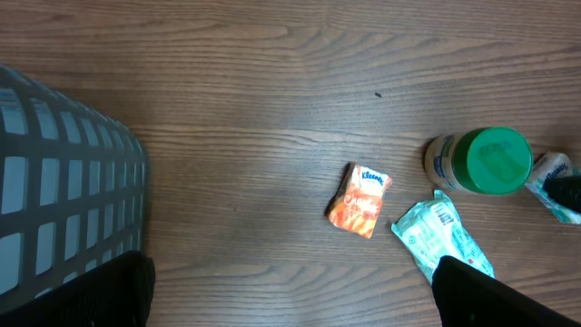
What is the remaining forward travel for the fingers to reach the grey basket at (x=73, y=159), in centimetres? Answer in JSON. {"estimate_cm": 10.2}
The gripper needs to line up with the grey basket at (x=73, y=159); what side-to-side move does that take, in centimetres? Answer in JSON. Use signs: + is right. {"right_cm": -14.1}
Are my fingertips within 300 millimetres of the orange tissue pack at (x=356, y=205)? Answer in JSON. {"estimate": true}
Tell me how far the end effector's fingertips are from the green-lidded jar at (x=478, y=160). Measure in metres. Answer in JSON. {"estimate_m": 0.257}
